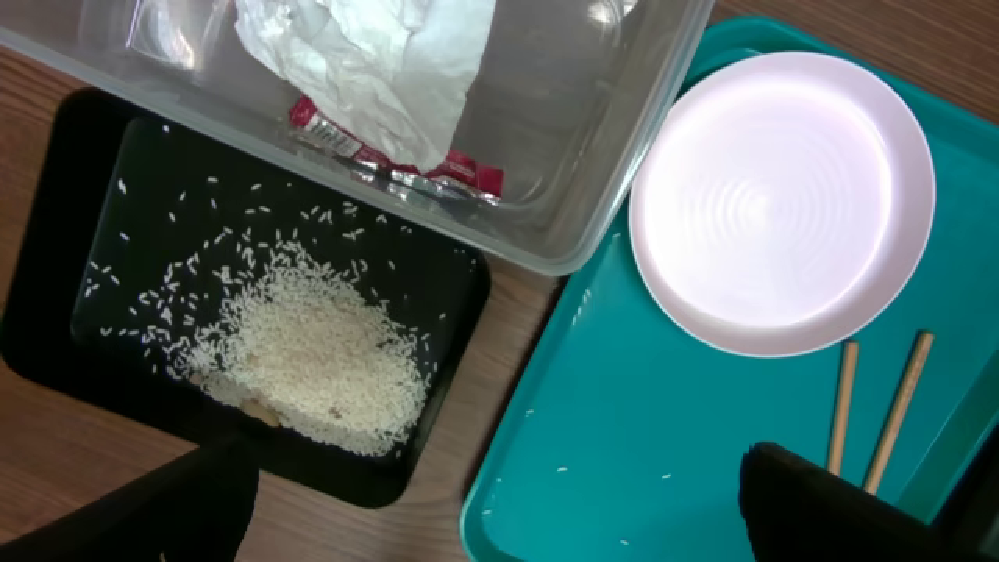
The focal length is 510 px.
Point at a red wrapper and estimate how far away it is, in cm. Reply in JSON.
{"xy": [459, 174], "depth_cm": 28.8}
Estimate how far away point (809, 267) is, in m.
0.333
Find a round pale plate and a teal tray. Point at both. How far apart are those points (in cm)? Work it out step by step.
Round pale plate: pixel (785, 194), depth ≈ 32.5 cm
Teal tray: pixel (640, 412), depth ≈ 35.4 cm
Gap across the image ≈ 17.1 cm
Depth gap = 35.4 - 32.5 = 2.9 cm
Total distance = √(gap across the image² + depth gap²) = √(17.1² + 2.9²) = 17.3 cm
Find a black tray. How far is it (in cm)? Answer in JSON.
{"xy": [95, 369], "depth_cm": 34.6}
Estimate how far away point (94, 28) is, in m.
0.309
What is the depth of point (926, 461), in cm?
35.5
